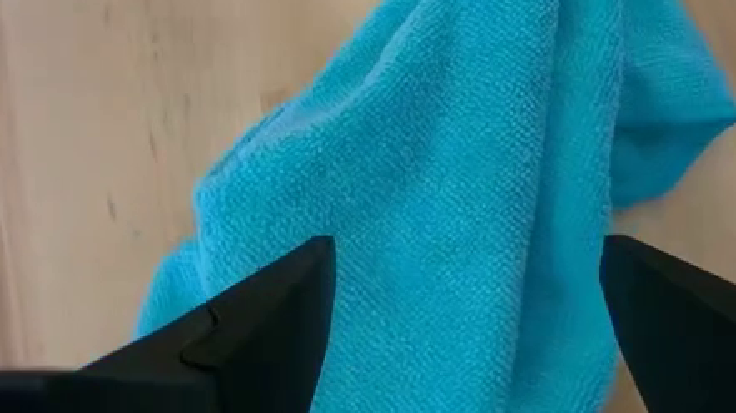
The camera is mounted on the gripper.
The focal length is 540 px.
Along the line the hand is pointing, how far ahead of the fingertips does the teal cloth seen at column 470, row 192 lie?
about 4.8cm
